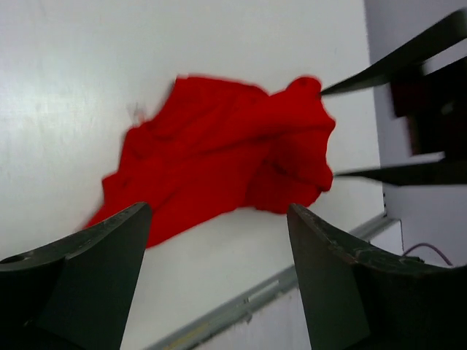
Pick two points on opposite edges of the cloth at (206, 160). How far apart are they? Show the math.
True size ≈ 18.0 cm
Edge pixels: (186, 77), (220, 212)
Size in the image = √((220 − 186)² + (212 − 77)²) = 139 px
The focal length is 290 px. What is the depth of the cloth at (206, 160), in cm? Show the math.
Depth = focal length × true size ÷ size in the image = 290 × 18.0 ÷ 139 = 37.6 cm
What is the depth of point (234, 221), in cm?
43.6
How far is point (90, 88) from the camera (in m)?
0.310
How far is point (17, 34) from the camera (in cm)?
27.0
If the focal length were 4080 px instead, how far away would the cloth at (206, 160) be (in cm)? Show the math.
Depth = focal length × true size ÷ size in the image = 4080 × 18.0 ÷ 139 = 528.3 cm
